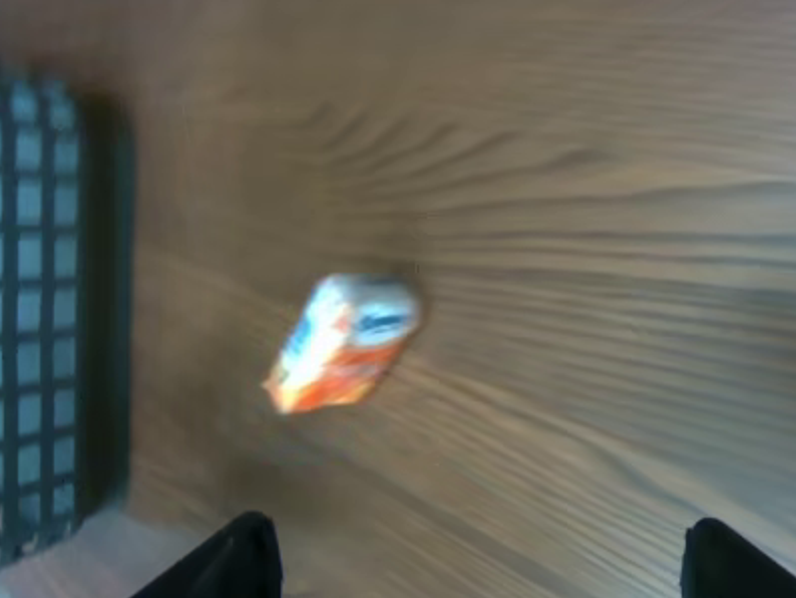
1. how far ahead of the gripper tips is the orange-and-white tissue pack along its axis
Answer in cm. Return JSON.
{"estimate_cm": 20.4}
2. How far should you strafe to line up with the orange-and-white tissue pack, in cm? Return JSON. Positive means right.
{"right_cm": -6.7}
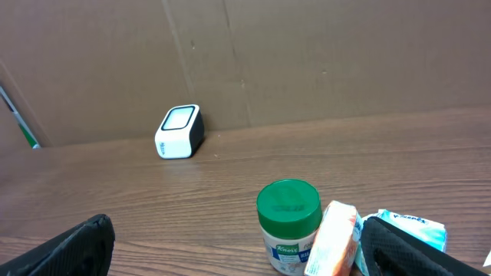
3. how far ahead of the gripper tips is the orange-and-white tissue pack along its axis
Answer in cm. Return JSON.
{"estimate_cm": 9.3}
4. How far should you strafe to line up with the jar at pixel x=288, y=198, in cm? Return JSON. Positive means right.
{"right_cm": 4.6}
